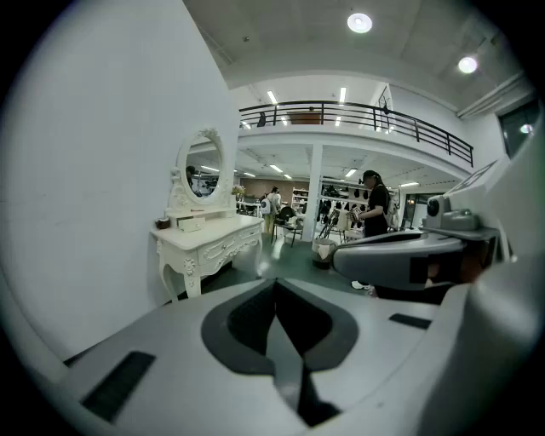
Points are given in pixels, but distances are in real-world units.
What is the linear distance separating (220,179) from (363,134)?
317.4 centimetres

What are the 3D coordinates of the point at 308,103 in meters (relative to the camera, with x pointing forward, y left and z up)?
(2.663, -0.950, 3.055)

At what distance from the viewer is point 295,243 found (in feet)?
9.656

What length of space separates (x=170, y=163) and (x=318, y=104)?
3765 mm

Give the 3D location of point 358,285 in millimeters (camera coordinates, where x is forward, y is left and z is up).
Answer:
(1430, -1153, -916)

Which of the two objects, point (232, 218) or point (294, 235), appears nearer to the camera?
point (232, 218)

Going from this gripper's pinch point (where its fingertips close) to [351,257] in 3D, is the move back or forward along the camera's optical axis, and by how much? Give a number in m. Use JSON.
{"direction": "back", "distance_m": 0.038}

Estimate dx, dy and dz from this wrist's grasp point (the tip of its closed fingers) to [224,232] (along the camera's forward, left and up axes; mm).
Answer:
(706, 330, -44)

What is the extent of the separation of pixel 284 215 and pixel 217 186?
185.6 cm

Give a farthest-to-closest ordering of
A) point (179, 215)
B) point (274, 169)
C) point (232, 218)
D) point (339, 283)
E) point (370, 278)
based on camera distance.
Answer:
point (274, 169) > point (339, 283) > point (232, 218) > point (179, 215) > point (370, 278)

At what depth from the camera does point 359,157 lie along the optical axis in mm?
3288

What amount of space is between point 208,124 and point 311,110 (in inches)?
124.32

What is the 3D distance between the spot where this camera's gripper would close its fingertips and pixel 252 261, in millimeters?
1935

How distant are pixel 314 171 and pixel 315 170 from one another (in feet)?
0.095

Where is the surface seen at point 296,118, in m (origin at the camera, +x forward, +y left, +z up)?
(2.946, -0.650, 2.713)

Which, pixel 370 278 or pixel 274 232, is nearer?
pixel 370 278

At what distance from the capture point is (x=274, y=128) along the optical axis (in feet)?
9.590

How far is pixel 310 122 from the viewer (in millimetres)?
2854

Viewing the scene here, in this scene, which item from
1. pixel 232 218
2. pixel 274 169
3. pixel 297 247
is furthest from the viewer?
pixel 274 169

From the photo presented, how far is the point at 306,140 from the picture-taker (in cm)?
280.2

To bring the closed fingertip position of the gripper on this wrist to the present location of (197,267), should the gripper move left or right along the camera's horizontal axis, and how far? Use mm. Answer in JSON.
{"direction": "left", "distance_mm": 435}

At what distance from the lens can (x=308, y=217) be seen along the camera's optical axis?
121.59 inches

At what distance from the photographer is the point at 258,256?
1492 millimetres

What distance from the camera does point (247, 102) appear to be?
3246mm

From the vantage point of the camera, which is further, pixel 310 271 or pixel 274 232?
pixel 274 232

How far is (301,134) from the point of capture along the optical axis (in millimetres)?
2791

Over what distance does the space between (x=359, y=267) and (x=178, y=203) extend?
1.092 m
